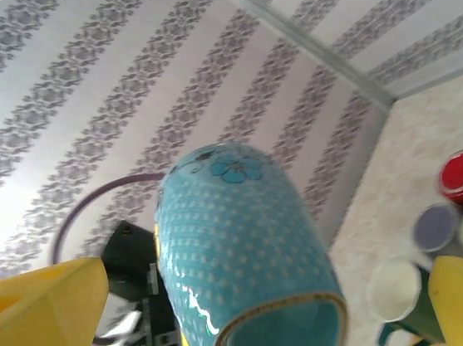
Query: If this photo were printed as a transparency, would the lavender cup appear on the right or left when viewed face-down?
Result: left
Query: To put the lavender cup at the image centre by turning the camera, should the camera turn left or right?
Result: right
